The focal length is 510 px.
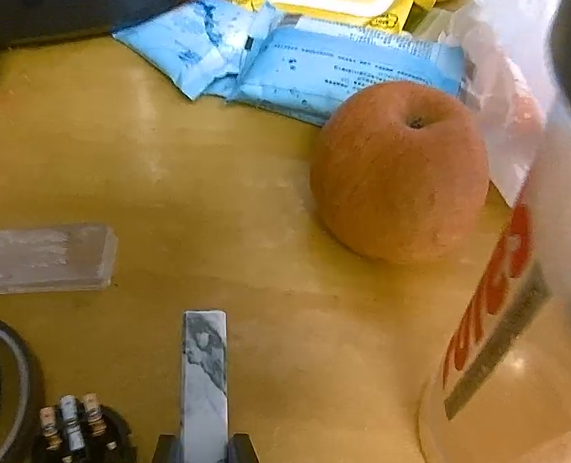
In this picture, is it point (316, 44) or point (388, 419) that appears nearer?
point (388, 419)

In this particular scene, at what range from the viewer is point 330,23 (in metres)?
0.29

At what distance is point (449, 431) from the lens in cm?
15.6

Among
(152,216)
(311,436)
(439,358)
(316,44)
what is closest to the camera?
(311,436)

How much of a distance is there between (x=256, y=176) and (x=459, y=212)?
11.0 centimetres

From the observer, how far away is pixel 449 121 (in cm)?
19.7

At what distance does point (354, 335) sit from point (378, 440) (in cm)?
4.6

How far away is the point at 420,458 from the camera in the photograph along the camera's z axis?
18.1 centimetres

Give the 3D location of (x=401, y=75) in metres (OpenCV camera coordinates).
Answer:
(0.063, -0.084, 0.265)

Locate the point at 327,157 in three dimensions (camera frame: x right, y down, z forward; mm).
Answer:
(18, -31, 214)

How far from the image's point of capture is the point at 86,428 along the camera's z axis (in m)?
0.16

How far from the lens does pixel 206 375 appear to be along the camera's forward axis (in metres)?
0.14

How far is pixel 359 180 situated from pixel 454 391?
0.09 m

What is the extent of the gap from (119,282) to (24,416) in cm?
7.6

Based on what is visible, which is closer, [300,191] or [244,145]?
[300,191]

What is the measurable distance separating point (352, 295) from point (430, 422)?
6.9cm

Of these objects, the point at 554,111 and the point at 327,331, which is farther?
the point at 327,331

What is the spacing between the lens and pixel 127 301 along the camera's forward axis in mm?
221

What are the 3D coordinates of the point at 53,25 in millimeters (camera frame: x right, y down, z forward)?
(-167, -165, 346)

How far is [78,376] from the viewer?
19.7 centimetres

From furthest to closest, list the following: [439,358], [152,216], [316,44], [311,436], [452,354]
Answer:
[316,44]
[152,216]
[439,358]
[311,436]
[452,354]

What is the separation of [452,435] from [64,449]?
0.13 meters

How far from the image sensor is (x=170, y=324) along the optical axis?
21.4 centimetres
